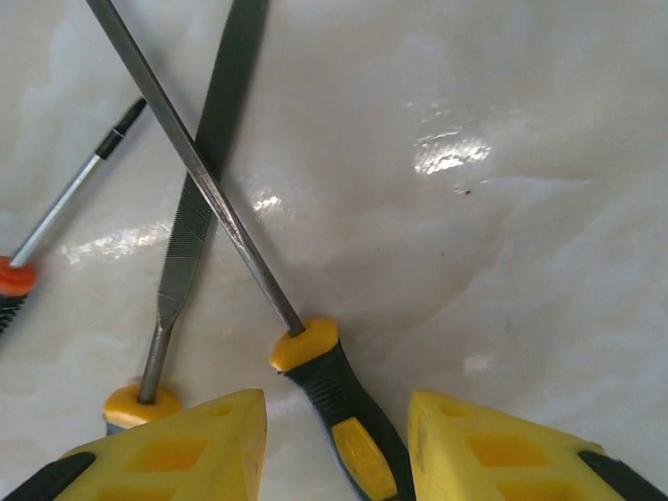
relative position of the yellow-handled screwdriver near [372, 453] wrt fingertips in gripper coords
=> 0.8 cm right; 1.2 cm down; 0.2 cm back
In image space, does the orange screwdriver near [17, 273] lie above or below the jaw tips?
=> Above
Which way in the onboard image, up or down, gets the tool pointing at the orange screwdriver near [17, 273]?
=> Up
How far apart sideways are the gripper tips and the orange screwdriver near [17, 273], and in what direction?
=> 7.4 cm left
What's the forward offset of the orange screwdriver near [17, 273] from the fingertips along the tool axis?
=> ~1.4 cm
